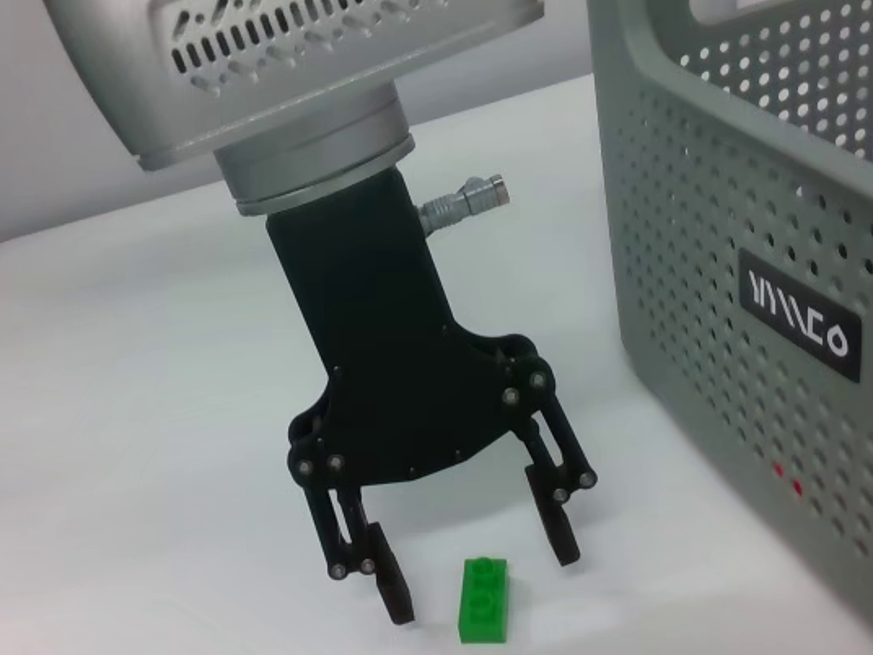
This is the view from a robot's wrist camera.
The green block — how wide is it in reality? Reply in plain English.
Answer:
I'd put it at 0.6 in.
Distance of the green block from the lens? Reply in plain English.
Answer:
13.7 in.
